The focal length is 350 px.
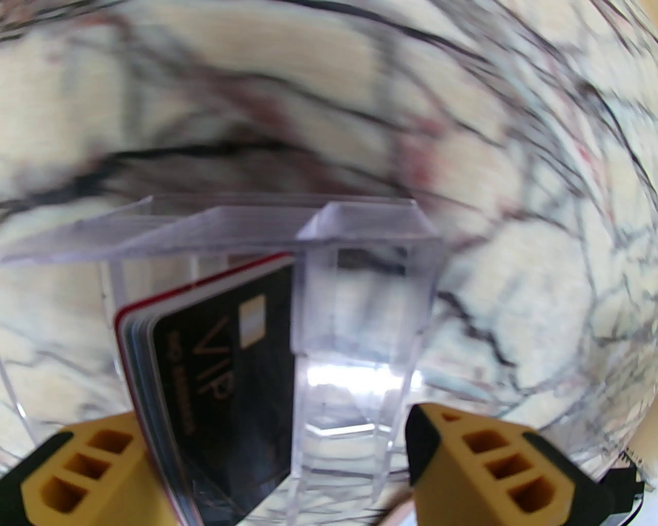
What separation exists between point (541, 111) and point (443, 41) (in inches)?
2.31

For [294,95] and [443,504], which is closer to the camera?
[443,504]

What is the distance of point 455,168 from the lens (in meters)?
0.115

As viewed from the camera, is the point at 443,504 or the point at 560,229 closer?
the point at 443,504

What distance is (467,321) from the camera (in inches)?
5.30

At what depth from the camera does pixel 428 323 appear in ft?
0.429

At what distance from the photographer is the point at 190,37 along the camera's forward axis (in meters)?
0.091

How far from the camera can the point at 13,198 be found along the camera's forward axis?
0.094 metres

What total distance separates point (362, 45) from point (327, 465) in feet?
0.604

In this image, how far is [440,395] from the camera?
0.474 feet

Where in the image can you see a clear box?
(360, 319)

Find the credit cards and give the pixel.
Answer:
[221,370]

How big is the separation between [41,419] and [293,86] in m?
0.194

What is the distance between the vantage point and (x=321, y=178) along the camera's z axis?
0.110 metres

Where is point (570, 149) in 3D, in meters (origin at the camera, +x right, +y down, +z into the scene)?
(0.135, -0.051, 0.121)

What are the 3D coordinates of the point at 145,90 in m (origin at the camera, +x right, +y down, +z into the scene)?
(-0.050, -0.052, 0.094)

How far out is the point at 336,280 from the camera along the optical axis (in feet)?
0.392

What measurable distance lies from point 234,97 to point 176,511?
0.121 meters

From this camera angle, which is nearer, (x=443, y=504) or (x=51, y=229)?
(x=443, y=504)
